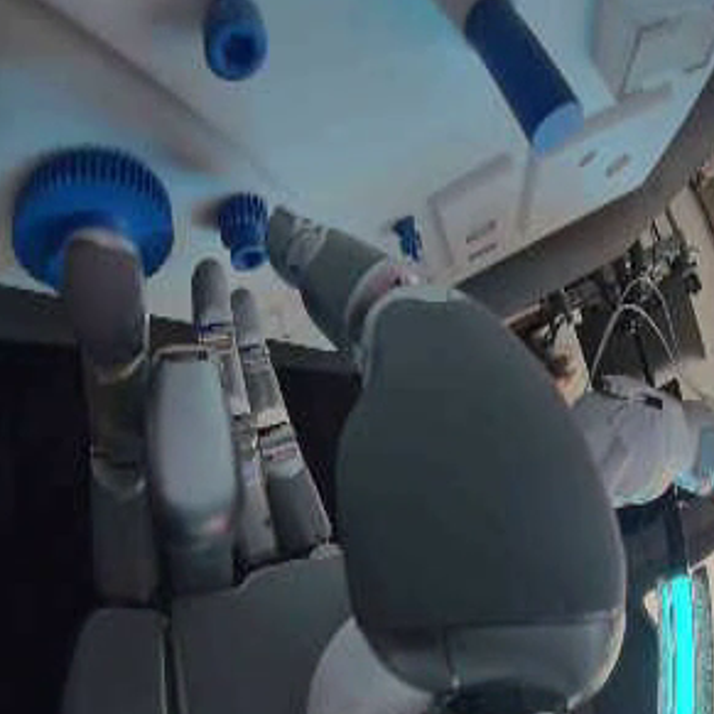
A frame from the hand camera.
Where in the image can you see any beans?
I can't tell, because I don't see any beans.

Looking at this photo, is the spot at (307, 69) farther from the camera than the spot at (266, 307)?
no

